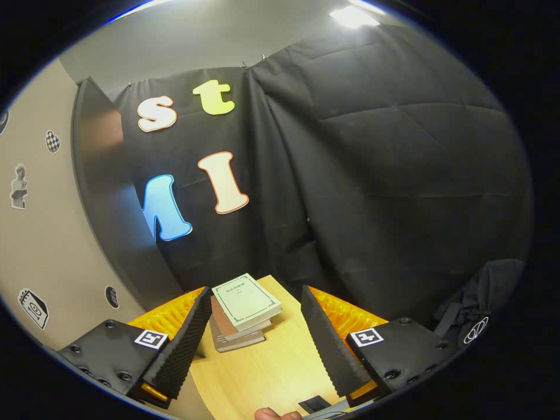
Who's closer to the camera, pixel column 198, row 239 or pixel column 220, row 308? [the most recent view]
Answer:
Pixel column 220, row 308
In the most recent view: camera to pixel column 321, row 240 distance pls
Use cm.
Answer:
78.9 cm
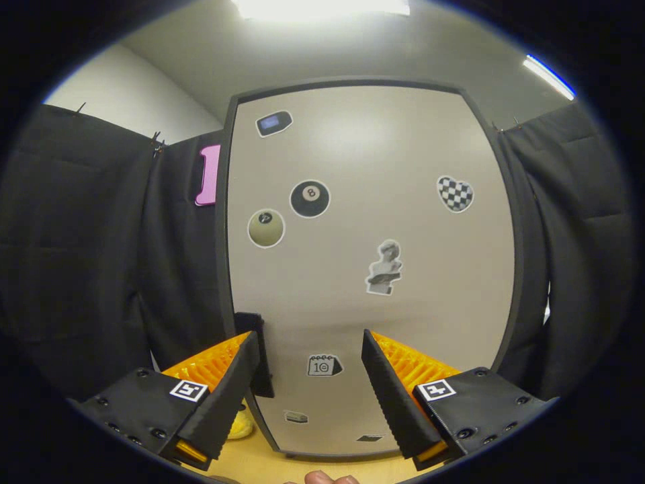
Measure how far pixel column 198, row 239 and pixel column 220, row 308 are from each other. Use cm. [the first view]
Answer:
35.1 cm
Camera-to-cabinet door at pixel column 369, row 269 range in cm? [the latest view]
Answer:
22.3 cm
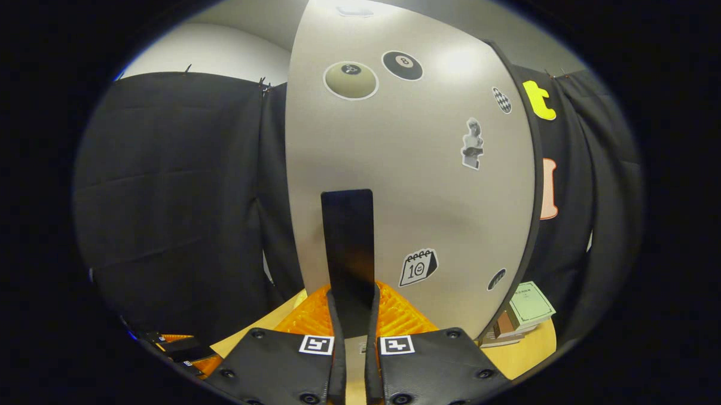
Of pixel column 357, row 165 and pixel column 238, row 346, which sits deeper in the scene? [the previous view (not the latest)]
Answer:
Pixel column 357, row 165
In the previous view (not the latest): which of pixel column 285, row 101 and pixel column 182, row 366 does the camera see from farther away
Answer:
Pixel column 285, row 101
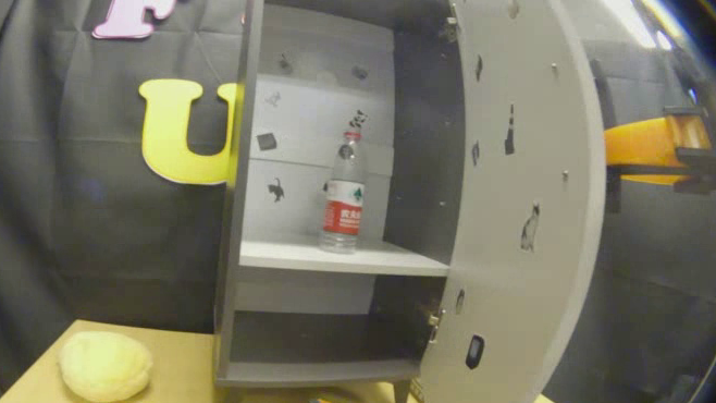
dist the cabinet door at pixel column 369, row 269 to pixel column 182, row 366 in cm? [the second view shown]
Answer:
19.6 cm
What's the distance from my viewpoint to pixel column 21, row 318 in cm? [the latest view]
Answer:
49.5 cm
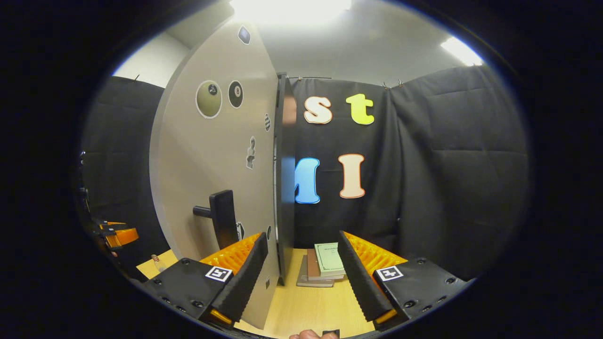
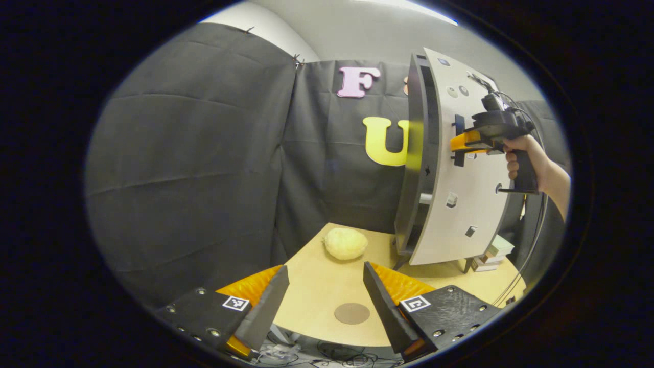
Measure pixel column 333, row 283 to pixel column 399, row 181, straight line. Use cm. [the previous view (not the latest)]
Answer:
72.4 cm
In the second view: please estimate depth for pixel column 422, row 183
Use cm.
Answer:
21.8 cm
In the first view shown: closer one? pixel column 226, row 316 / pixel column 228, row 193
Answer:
Pixel column 226, row 316
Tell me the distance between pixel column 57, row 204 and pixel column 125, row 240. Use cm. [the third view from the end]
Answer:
19.3 cm
